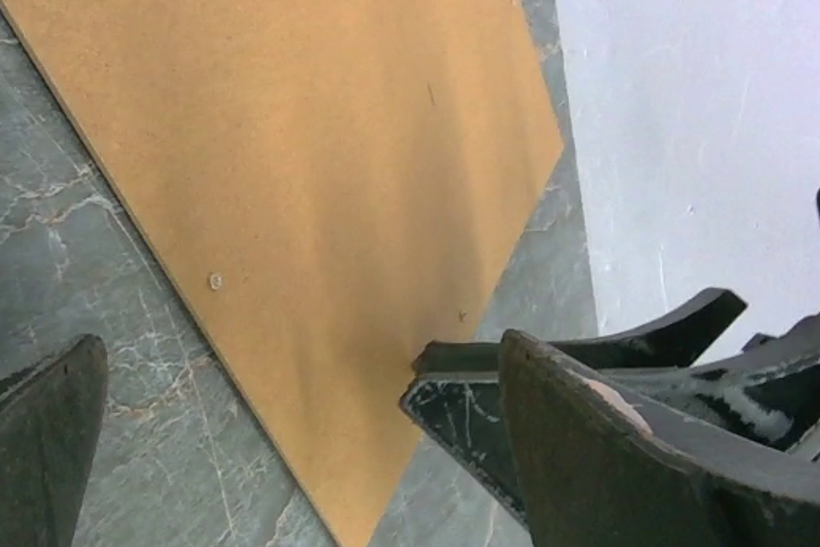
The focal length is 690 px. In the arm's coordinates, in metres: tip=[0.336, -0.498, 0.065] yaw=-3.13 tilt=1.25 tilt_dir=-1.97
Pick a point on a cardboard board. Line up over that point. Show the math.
Cardboard board: pixel (293, 92)
Spot straight below the gripper: (152, 357)
Offset right in the image ≈ 0.050 m
Offset up in the image ≈ 0.090 m
Image right, in the arm's axes = (cos(yaw), sin(yaw)) = (cos(-3.13), sin(-3.13)) = (-1.000, -0.012)
Image up, in the arm's axes = (-sin(yaw), cos(yaw)) = (0.012, -1.000)
Move = offset right · image right + offset up · image up = 0.050 · (-1.000, -0.012) + 0.090 · (0.012, -1.000) = (-0.049, -0.091) m
Target = tip + move = (0.336, -0.498) + (-0.049, -0.091) = (0.287, -0.589) m
Length of the move = √((-0.049)² + (-0.091)²) = 0.103 m
Lined up to begin with (within 0.02 m)? 0.103 ≥ 0.02, so no
